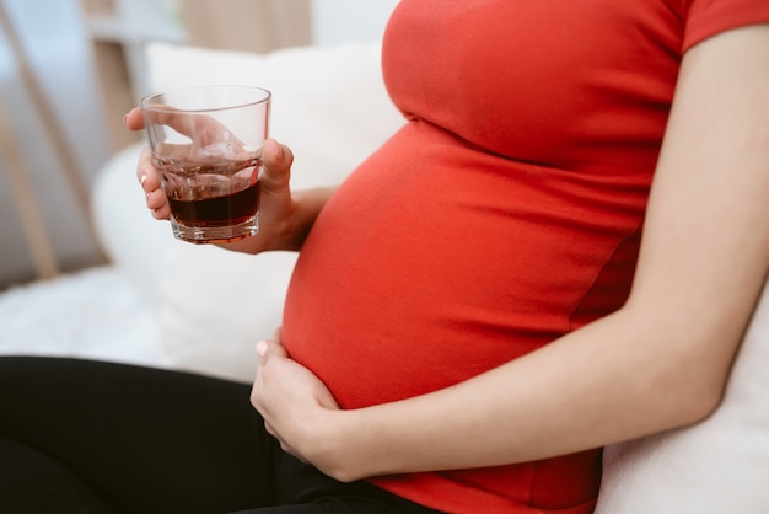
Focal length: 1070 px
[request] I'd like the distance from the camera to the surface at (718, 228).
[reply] 56.1 cm.
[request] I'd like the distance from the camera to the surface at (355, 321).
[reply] 68.2 cm.
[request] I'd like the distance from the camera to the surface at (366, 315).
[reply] 67.7 cm.
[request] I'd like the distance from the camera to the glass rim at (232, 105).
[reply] 73.9 cm.
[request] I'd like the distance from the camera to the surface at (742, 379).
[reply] 59.1 cm.
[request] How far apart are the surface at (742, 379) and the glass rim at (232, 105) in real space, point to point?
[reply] 37.8 cm.
